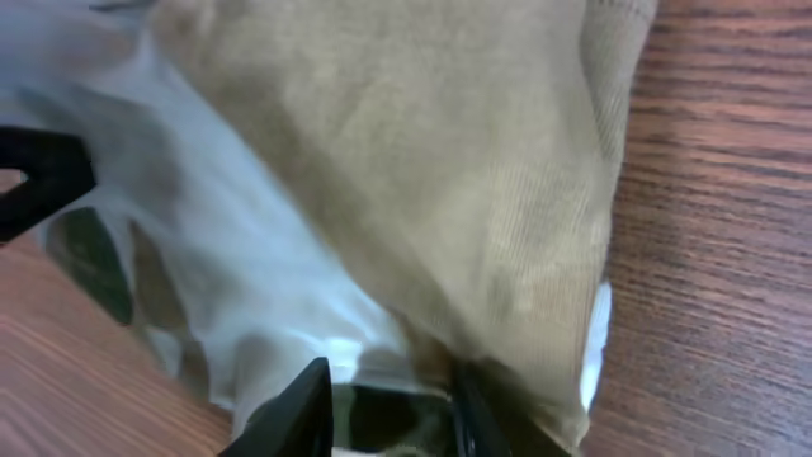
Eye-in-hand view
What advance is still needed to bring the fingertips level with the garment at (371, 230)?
1.9 cm
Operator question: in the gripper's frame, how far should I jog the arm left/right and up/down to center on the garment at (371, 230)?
0.7 cm to the left and 2.9 cm up
